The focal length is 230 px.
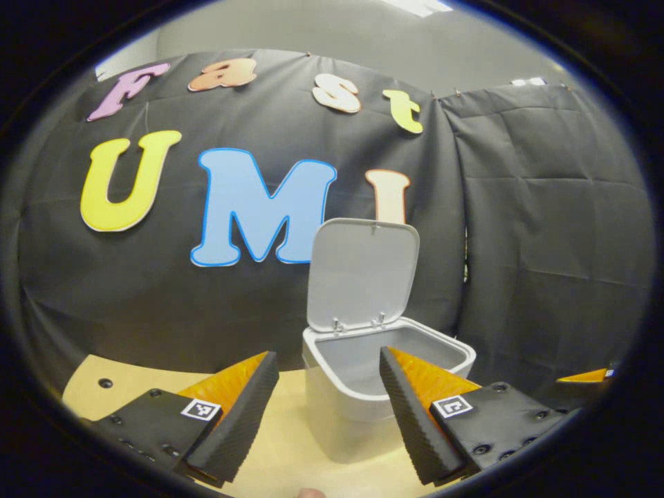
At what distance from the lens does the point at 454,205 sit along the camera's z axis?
83.6cm

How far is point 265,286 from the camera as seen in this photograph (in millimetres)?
571

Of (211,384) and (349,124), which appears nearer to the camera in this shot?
(211,384)

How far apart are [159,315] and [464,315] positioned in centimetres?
110.4

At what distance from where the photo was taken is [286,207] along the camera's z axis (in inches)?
22.61

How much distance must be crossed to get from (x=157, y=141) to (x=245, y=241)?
436 mm

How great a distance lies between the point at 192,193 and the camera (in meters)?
0.460

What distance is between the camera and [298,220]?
59.5 cm

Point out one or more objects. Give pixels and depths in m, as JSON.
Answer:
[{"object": "light grey desktop bin", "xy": [361, 394], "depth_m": 0.180}]

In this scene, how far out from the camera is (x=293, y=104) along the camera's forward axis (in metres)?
0.576

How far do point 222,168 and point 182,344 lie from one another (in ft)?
1.841

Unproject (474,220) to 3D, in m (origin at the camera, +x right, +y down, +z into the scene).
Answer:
(0.620, -0.141, 0.815)

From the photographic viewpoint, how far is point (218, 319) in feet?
1.684

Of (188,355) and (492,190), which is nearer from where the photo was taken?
(188,355)

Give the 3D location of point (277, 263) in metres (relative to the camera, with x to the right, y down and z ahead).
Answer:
(-0.148, 0.043, 0.583)

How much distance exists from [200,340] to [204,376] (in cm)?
15.5

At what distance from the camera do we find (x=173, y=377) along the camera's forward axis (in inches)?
16.87

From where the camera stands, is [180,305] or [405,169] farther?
[405,169]
